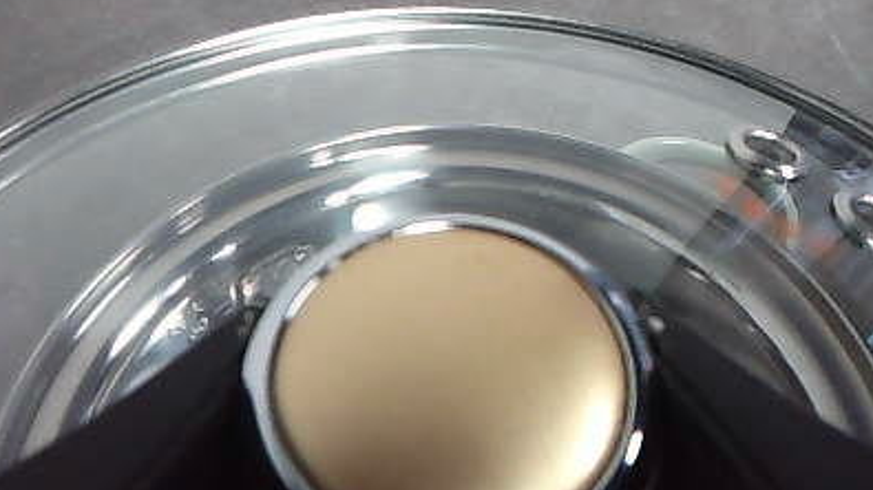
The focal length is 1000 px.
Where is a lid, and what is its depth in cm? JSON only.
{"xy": [140, 217], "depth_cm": 17.8}
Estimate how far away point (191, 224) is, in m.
0.18
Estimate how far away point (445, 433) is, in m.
0.10
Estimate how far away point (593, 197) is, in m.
0.18
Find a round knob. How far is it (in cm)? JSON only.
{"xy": [449, 376], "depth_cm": 10.1}
